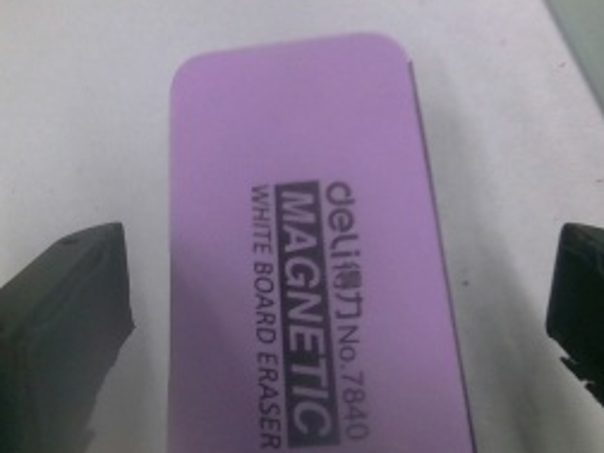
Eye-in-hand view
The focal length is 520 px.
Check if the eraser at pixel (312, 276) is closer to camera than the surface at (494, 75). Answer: Yep
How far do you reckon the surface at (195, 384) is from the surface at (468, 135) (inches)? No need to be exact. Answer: Best guess: 3 in.
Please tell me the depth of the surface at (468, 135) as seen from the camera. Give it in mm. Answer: 129 mm or so.
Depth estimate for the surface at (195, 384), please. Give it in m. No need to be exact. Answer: I'd say 0.09 m.
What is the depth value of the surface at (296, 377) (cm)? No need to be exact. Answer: Approximately 9 cm.
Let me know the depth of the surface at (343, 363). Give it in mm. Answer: It's about 88 mm away.
